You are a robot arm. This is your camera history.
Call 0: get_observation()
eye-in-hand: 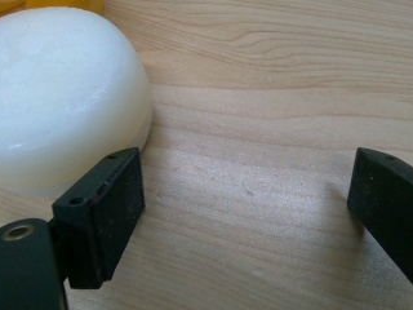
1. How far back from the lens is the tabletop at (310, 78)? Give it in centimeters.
around 12.9 centimetres
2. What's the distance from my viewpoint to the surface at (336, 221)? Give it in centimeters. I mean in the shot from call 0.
around 9.8 centimetres
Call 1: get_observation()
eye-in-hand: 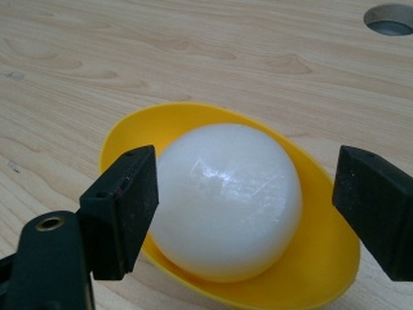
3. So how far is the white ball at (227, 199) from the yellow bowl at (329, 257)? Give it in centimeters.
around 4.1 centimetres
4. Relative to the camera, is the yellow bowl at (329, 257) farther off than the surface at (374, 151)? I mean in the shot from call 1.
no
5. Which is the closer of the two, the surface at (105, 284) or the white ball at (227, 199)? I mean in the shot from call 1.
the white ball at (227, 199)
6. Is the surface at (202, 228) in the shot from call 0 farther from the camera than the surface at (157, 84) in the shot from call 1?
no
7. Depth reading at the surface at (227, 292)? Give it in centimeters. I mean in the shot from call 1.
around 11.2 centimetres
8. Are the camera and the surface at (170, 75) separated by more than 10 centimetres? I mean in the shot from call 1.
yes
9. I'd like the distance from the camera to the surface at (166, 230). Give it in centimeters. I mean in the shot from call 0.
around 9.9 centimetres
